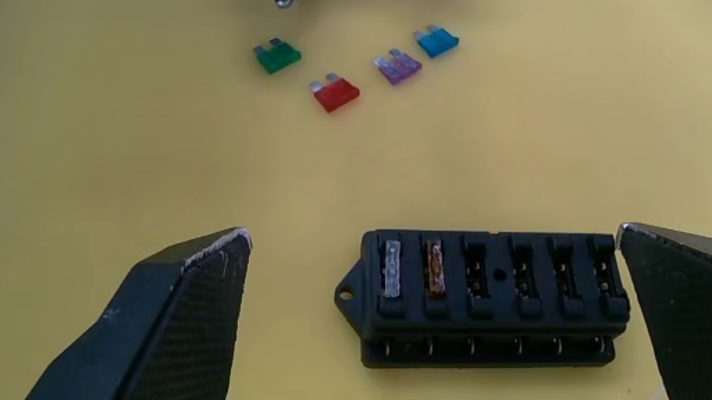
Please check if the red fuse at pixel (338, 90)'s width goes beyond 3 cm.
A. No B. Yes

A

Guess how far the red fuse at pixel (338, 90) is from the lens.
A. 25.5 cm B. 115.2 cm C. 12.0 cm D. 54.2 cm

A

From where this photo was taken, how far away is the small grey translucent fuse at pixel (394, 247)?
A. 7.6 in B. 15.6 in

A

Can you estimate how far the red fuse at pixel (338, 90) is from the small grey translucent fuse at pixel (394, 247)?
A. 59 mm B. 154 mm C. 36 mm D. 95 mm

D

